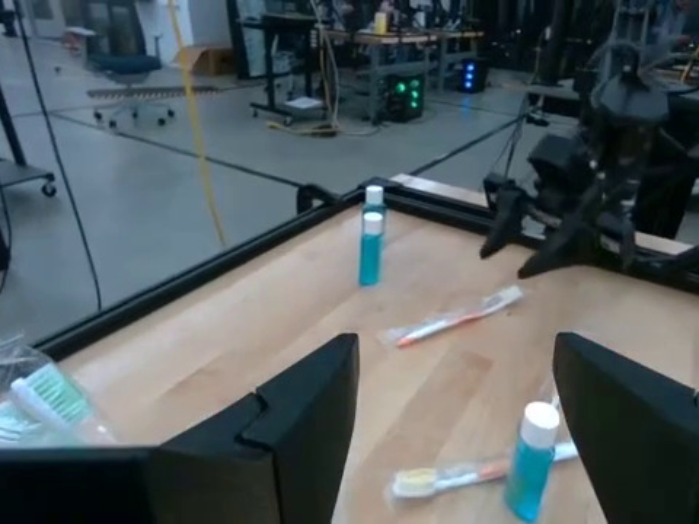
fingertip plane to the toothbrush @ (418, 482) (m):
0.172
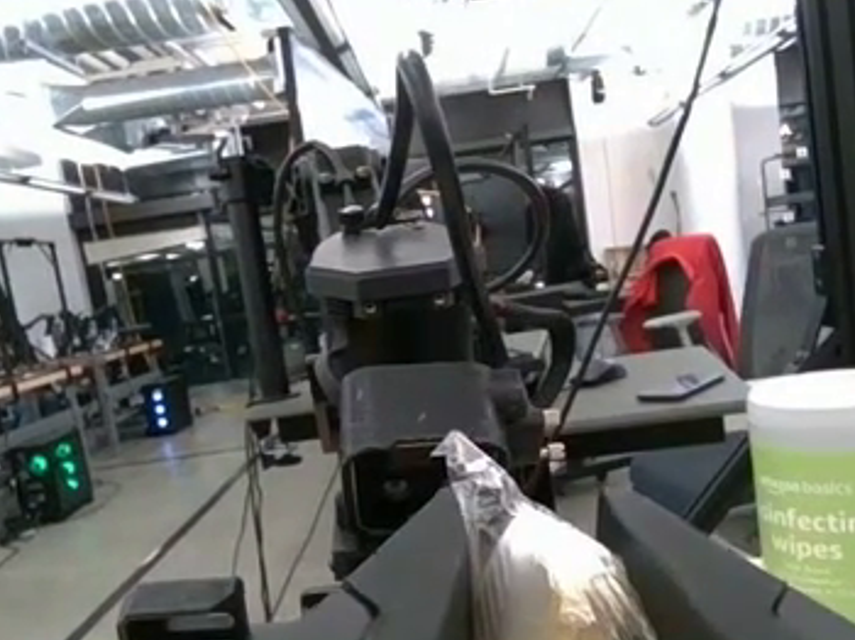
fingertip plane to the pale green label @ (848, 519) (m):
0.318
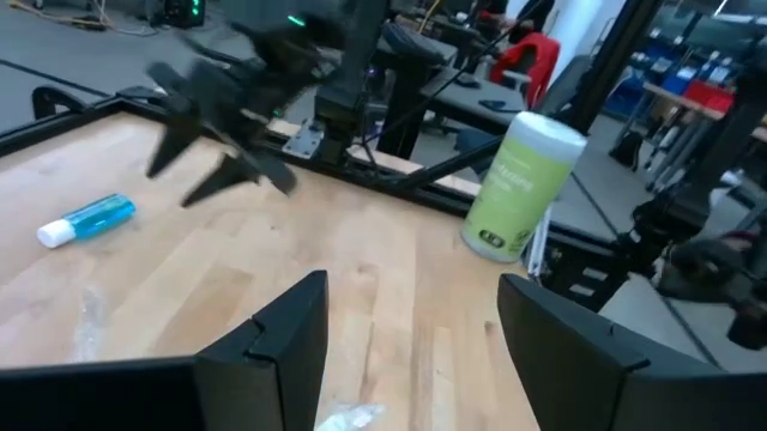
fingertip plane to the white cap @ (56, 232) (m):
0.258
